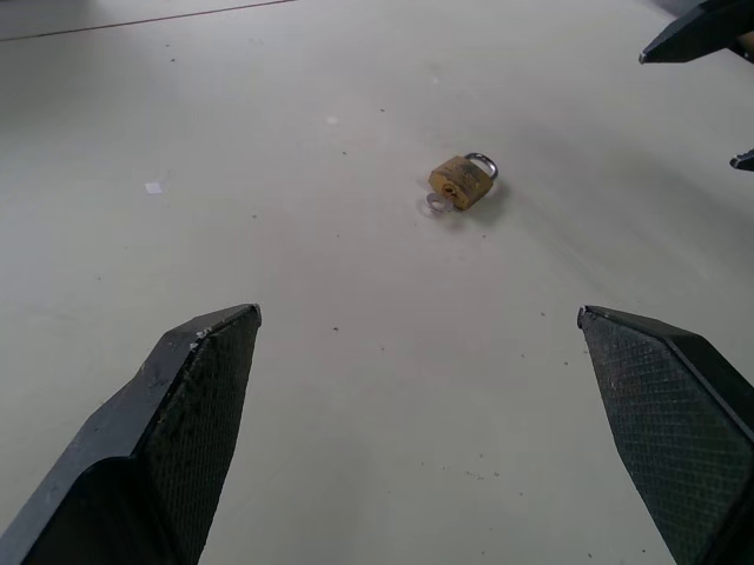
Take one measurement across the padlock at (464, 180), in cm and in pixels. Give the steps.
Real size ≈ 2.5 cm
Endpoints: (450, 159), (478, 200)
Apparent size = √((478 - 450)² + (200 - 159)²) = 50 px
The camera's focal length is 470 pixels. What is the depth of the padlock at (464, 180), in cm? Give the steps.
Distance from the camera = focal length × real size / apparent size = 470 × 2.5 / 50 = 23.5 cm
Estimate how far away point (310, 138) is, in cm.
21.9
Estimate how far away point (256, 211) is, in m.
0.18
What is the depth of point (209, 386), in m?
0.07
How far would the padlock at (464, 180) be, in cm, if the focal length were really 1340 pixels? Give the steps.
Distance from the camera = focal length × real size / apparent size = 1340 × 2.5 / 50 = 67.0 cm
